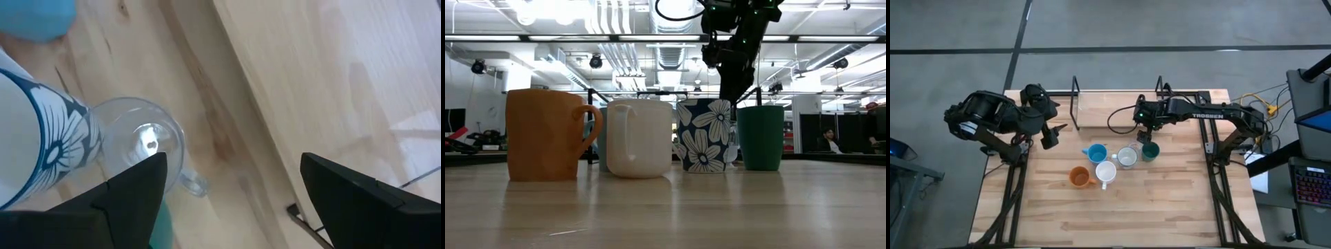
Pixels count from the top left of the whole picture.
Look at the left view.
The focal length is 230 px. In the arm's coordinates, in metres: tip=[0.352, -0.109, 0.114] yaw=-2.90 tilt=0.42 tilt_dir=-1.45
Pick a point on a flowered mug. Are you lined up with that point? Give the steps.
Flowered mug: pixel (42, 138)
Where the gripper would land: (223, 148)
Error right in the picture ~ -0.107 m
Error up in the picture ~ 0.010 m
Picture right, in the arm's axes = (cos(yaw), sin(yaw)) = (cos(-2.90), sin(-2.90)) = (-0.971, -0.239)
Picture up, in the arm's axes = (-sin(yaw), cos(yaw)) = (0.239, -0.971)
Move = error right * picture right + error up * picture up = -0.107 * (-0.971, -0.239) + 0.010 * (0.239, -0.971) = (0.106, 0.016) m
New position = tip + move = (0.352, -0.109) + (0.106, 0.016) = (0.458, -0.093) m
Length of the move = sqrt(0.106**2 + 0.016**2) = 0.107 m
Lined up (within 0.02 m)? 0.107 >= 0.02, so no
